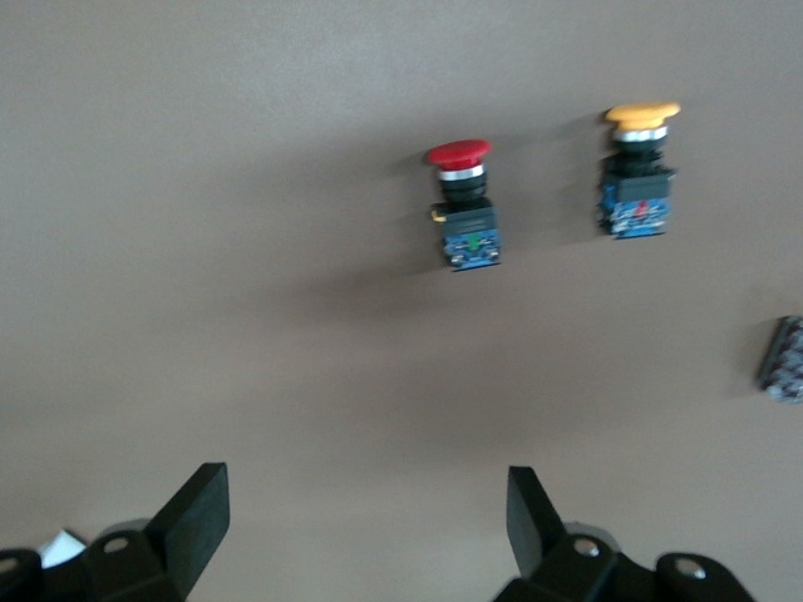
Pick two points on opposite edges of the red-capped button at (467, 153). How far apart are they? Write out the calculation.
Actual size ≈ 3.7 cm
Endpoints: (428, 159), (489, 151)
Size in the image = √((489 - 428)² + (159 - 151)²) = 62 px
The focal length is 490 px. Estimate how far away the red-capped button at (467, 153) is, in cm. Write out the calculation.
Distance = focal length · actual size / size in the image = 490 · 3.7 / 62 = 29.2 cm
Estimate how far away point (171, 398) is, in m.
0.385
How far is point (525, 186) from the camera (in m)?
0.326
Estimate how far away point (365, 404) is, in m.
0.392
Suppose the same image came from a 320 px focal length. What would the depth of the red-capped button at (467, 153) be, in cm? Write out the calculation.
Distance = focal length · actual size / size in the image = 320 · 3.7 / 62 = 19.1 cm
